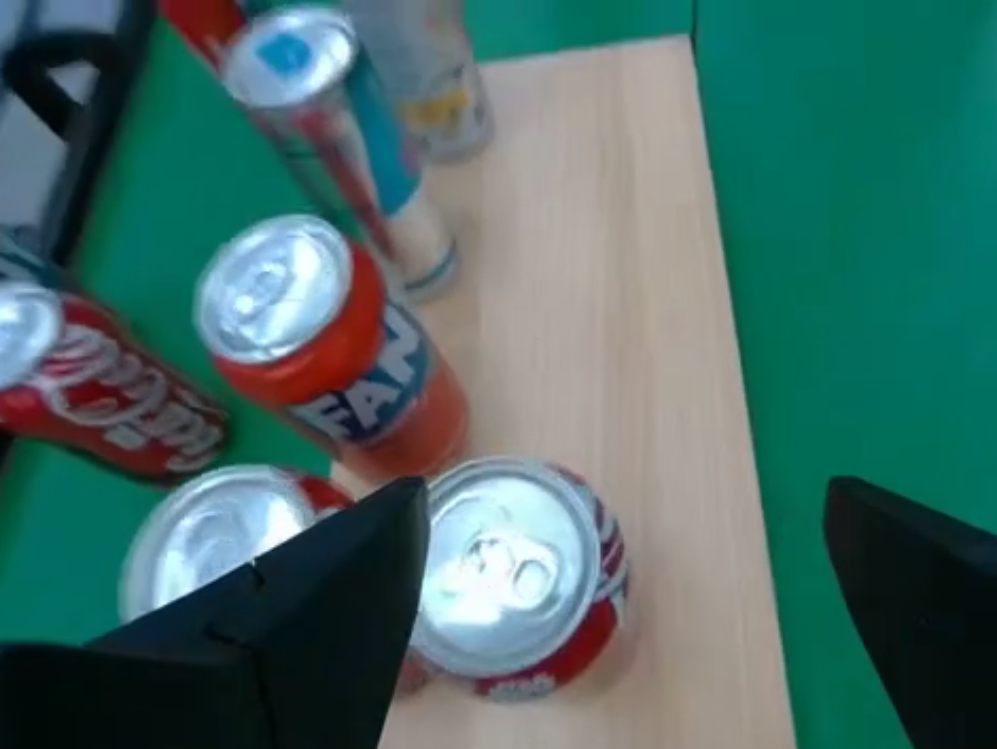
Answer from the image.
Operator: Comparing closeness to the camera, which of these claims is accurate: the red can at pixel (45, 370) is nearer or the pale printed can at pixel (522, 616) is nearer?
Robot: the pale printed can is nearer
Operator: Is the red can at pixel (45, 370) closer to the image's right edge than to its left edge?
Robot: no
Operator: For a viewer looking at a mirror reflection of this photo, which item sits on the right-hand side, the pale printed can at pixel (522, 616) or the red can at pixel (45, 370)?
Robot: the red can
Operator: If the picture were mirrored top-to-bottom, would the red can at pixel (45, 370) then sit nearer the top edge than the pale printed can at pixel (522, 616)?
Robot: no
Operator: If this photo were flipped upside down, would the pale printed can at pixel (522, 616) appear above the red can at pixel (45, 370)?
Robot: yes
